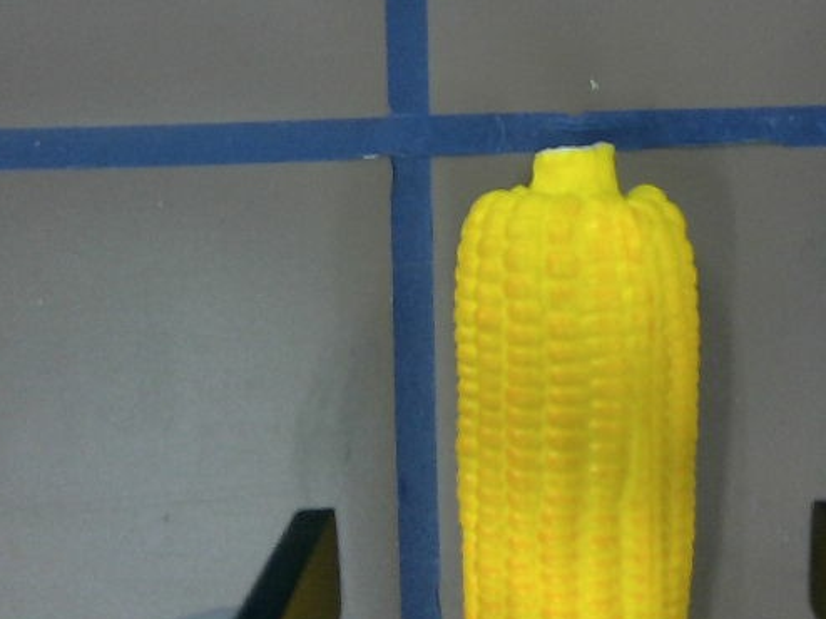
Operator: If I want the fingers aimed exactly at the corn seen at <577, 281>, how do I shift them without going forward, in inches?
Robot: 0.0 to the right, then 2.0 up
